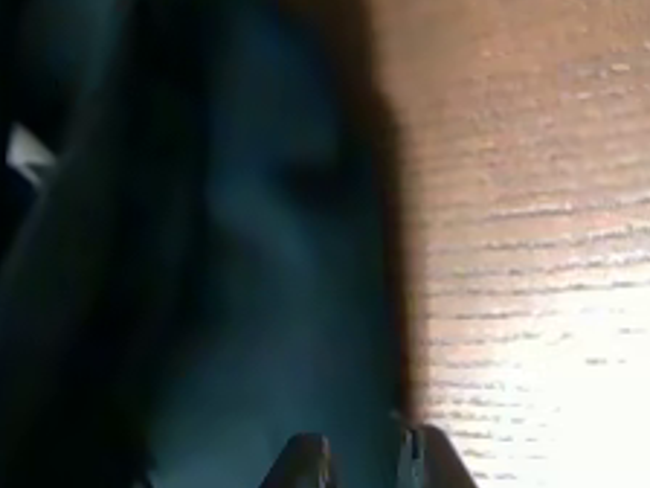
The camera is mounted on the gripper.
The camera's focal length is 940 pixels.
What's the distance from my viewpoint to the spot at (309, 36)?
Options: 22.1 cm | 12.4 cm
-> 22.1 cm
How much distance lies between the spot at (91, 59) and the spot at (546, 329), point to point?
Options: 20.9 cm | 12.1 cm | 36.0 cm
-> 12.1 cm
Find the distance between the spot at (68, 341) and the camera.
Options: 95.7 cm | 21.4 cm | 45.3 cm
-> 21.4 cm
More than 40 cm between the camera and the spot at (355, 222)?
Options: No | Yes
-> No
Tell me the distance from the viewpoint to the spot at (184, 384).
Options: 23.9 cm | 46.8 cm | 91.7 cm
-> 23.9 cm
